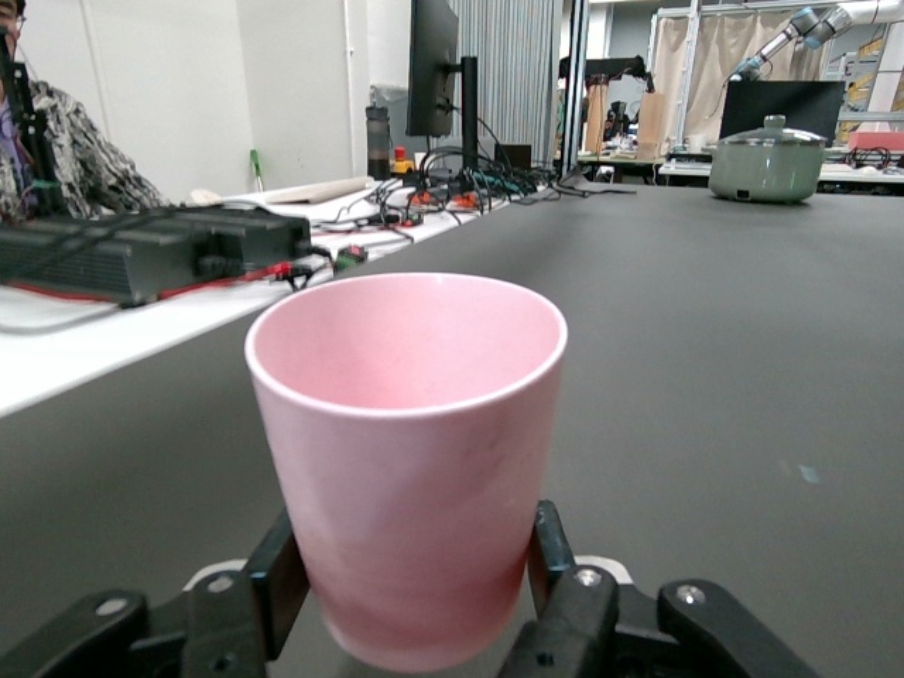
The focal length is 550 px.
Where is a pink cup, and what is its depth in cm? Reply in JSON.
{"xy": [406, 387], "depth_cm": 15.8}
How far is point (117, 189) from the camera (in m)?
1.405
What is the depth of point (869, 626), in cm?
18.9
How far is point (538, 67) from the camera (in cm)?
268.6
